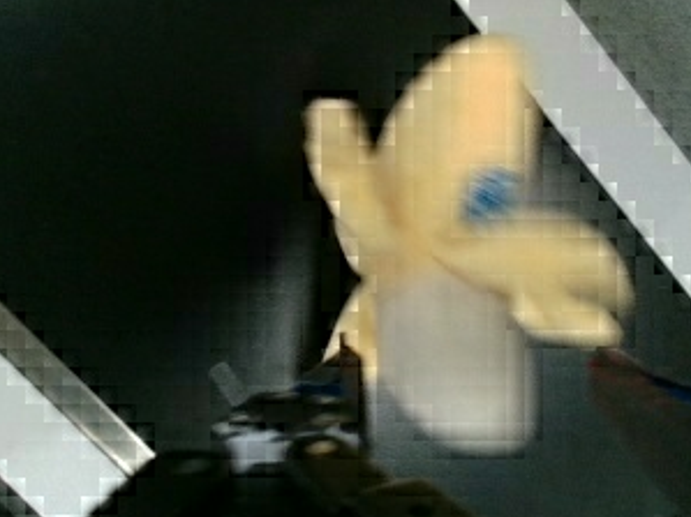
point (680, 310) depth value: 41.6 cm.
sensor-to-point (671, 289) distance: 41.5 cm.
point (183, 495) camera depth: 9.6 cm.
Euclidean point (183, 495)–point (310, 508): 1.7 cm.
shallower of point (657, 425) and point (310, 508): Point (310, 508).
